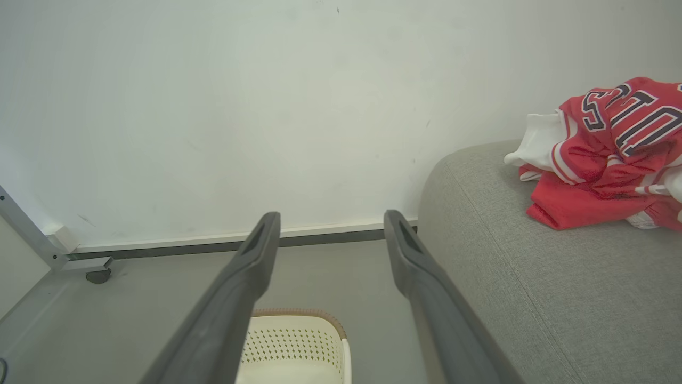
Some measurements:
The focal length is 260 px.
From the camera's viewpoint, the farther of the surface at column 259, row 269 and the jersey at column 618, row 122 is the jersey at column 618, row 122.
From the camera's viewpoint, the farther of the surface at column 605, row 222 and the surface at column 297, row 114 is the surface at column 297, row 114.
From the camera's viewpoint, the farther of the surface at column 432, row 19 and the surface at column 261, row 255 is the surface at column 432, row 19.
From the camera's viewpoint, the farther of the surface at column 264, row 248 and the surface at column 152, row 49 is the surface at column 152, row 49.
